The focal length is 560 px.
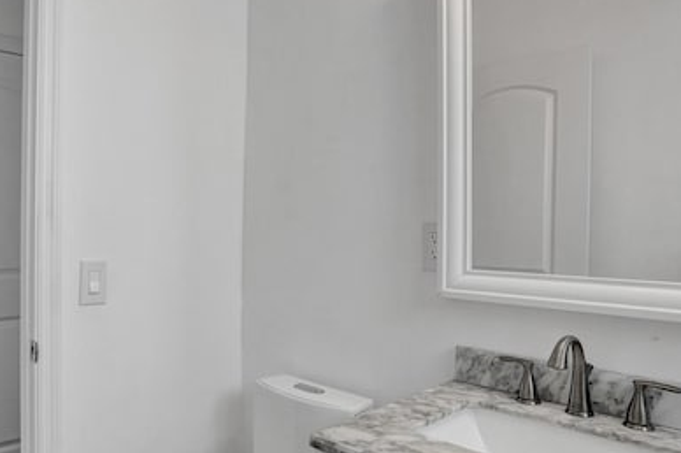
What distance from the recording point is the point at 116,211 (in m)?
1.50

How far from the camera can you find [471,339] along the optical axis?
51.5 inches

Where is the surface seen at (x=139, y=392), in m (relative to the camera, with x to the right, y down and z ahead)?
(-0.58, 0.48, 1.56)

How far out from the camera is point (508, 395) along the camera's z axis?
1.22 m

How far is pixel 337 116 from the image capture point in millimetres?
1584

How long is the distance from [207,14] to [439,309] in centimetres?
114

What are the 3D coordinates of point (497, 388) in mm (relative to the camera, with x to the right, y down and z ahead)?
(324, 344, 1245)

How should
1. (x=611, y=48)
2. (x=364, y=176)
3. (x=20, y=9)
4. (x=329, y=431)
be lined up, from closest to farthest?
(x=329, y=431), (x=611, y=48), (x=364, y=176), (x=20, y=9)

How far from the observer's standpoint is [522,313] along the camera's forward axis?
1243 mm

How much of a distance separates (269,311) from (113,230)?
548 millimetres

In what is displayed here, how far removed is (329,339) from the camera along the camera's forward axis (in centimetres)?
159

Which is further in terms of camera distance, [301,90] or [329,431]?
[301,90]

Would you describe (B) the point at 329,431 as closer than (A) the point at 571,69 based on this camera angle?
Yes

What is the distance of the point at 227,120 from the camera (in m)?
1.80

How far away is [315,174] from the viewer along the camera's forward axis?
5.36 feet

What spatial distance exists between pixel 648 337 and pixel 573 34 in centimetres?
59

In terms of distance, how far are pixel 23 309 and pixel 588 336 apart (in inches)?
51.6

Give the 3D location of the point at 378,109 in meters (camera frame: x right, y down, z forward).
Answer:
(0.09, -0.30, 1.50)

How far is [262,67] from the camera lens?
180cm

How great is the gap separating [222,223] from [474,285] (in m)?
0.86

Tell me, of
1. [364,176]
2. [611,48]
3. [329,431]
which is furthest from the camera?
[364,176]

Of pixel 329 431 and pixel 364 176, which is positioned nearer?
pixel 329 431

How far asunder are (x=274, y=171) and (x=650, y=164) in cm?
100
